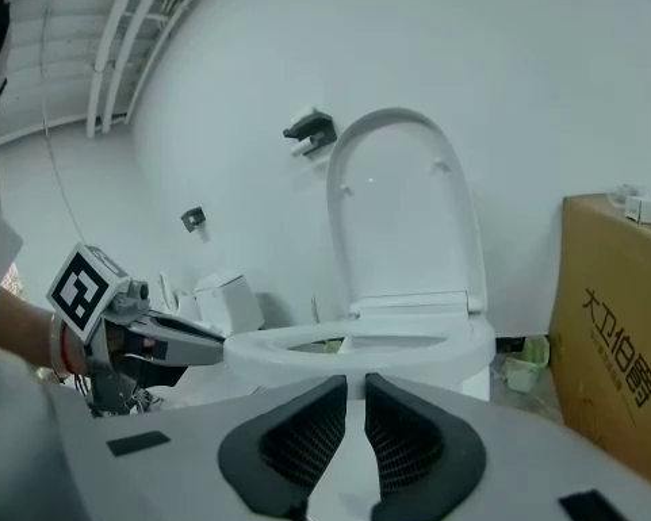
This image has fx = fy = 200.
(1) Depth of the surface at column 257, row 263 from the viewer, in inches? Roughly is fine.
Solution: 49 inches.
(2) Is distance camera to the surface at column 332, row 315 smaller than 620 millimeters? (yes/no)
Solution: No.
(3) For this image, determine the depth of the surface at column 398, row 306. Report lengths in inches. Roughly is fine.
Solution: 20 inches from the camera.
